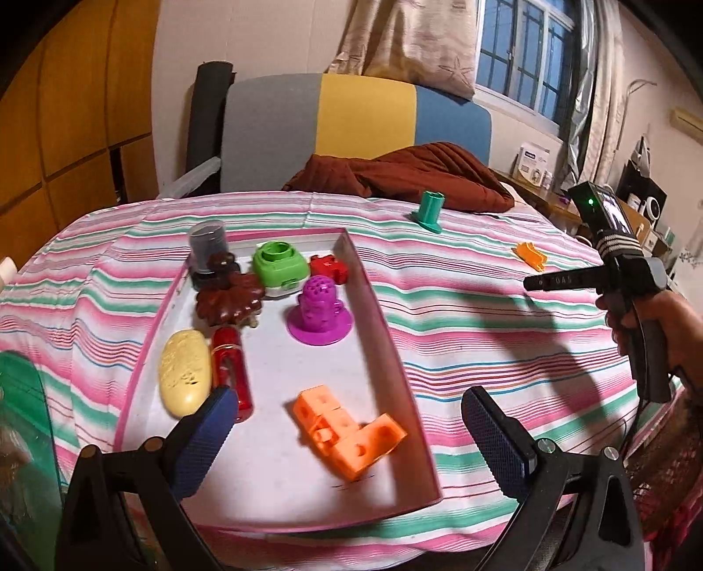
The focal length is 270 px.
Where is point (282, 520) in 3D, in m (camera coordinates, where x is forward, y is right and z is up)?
(0.115, -0.038, -0.122)

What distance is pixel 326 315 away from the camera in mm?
216

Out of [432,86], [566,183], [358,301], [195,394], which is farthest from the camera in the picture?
[566,183]

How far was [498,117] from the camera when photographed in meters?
1.053

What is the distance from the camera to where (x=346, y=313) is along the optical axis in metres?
0.247

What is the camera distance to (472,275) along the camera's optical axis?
33.6 centimetres

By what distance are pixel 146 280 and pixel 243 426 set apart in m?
0.249

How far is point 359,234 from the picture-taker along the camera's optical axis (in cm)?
38.2

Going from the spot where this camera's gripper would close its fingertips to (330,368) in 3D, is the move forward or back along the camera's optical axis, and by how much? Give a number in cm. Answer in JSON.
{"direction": "forward", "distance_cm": 7.3}

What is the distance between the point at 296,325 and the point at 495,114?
159.9 cm

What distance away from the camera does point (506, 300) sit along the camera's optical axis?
11.91 inches

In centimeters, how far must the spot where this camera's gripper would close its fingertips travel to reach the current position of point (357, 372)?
7.3

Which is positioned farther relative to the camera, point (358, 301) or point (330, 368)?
point (358, 301)

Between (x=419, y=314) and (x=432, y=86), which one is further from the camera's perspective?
(x=432, y=86)

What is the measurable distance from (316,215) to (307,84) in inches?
31.22

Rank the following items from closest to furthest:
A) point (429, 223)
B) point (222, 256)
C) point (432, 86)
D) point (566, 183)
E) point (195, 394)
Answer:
point (195, 394) < point (222, 256) < point (429, 223) < point (432, 86) < point (566, 183)

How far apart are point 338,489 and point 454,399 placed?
116 millimetres

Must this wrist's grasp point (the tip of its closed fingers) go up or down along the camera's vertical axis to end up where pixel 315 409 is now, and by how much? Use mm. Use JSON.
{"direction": "down", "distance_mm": 26}

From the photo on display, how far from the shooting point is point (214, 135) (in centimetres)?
86.6

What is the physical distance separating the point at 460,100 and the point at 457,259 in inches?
39.88

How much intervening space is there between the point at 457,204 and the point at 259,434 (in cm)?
56.1

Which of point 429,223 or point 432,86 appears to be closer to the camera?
point 429,223

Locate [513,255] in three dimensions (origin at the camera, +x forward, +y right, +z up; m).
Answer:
(0.424, 0.303, 0.095)

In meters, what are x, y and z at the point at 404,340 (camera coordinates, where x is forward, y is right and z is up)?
(0.238, 0.050, -0.030)

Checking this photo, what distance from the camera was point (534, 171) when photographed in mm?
1016

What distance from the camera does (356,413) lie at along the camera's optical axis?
175mm

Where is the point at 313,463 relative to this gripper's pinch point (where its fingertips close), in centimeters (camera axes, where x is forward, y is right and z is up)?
(1.5, -2.2, -6.2)
